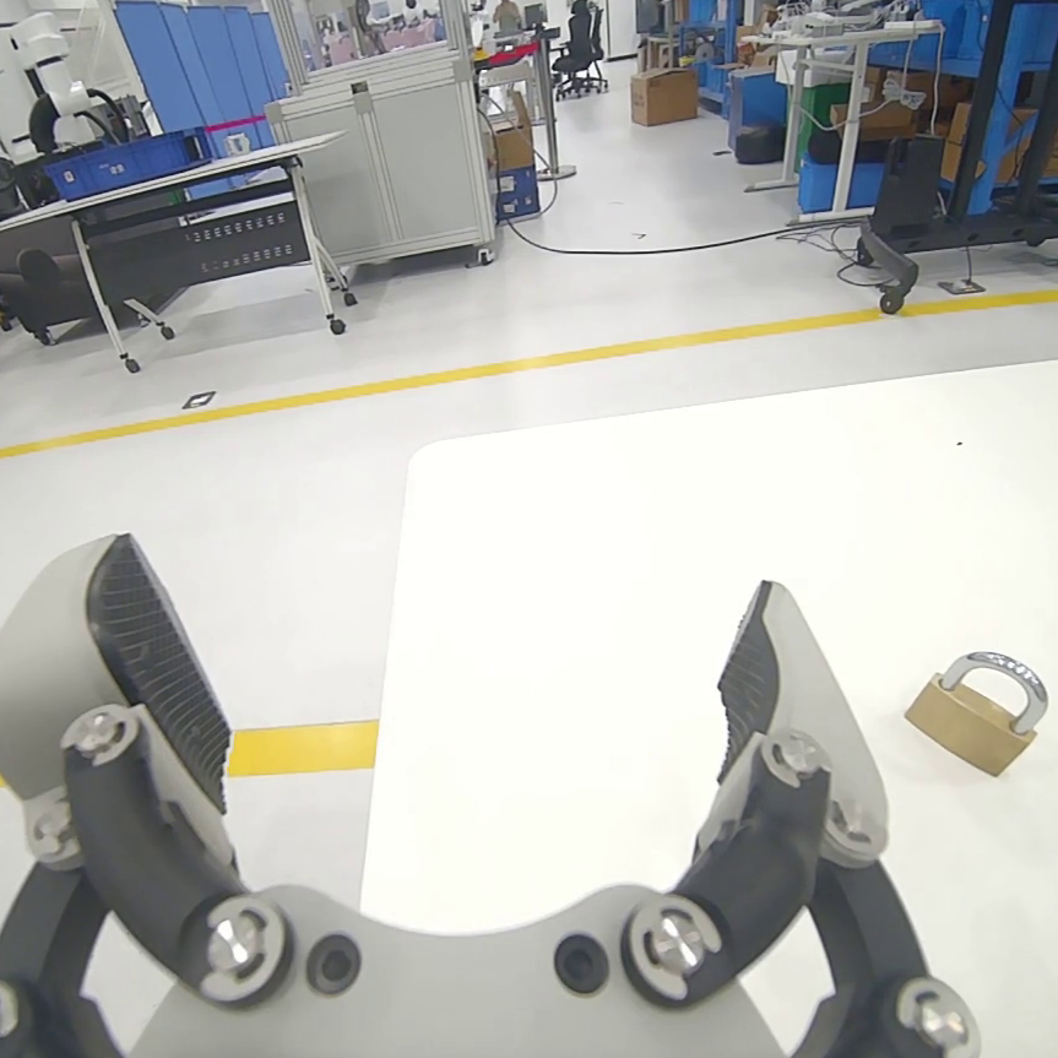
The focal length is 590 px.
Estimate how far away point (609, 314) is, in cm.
234.8
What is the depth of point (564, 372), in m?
2.08
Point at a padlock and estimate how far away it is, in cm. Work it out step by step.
Pixel: (954, 714)
Endpoints: (940, 674), (1032, 741)
Span in pixels = sqrt((1032 - 940)^2 + (741 - 674)^2) = 114 px
True span ≈ 4.5 cm
Distance from the camera = focal length * true span / span in pixels = 590 * 4.5 / 114 = 23.3 cm
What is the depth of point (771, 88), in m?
3.50
